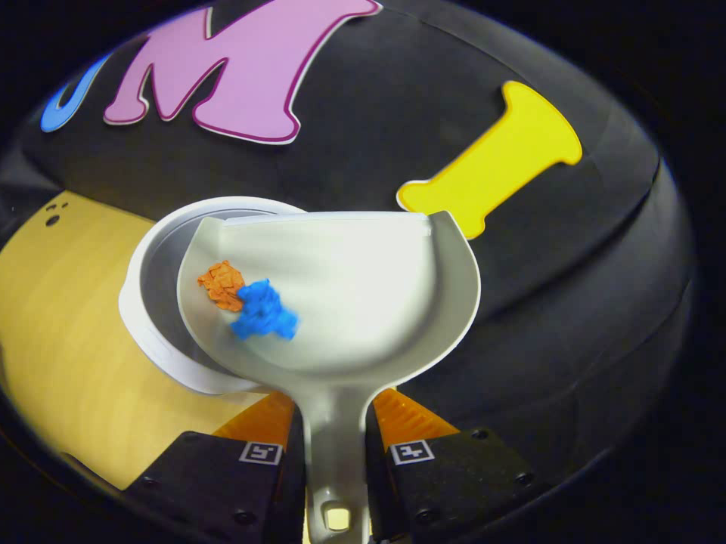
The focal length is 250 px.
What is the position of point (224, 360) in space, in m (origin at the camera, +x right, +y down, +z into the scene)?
(-0.071, 0.053, 0.104)

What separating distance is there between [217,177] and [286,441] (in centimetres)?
36.5

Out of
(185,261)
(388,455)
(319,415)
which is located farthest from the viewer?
(185,261)

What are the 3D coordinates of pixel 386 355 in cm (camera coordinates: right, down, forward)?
(1.6, 5.8, 14.1)

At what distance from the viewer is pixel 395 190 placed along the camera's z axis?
280 mm

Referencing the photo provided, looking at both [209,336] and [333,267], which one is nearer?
[209,336]

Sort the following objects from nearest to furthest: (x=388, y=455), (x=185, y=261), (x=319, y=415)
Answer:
(x=388, y=455), (x=319, y=415), (x=185, y=261)

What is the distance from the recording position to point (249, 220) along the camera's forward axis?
17.2 cm

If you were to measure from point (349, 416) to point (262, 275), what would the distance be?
0.392 feet

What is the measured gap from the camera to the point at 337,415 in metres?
0.094

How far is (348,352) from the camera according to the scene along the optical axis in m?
0.142

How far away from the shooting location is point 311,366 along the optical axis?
0.133m

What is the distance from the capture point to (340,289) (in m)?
0.161

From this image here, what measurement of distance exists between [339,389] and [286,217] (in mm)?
141

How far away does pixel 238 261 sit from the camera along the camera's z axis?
16.2cm

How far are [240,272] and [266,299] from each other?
3.5cm

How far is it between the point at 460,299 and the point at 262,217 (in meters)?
0.159

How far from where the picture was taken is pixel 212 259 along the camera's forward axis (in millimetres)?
155

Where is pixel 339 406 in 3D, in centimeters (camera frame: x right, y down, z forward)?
(-0.9, 7.3, 9.8)

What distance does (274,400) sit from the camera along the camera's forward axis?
10.2 centimetres

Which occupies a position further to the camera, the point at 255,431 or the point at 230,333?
the point at 230,333

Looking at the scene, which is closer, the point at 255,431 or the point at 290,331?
the point at 255,431

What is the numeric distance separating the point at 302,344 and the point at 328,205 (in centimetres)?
23.5
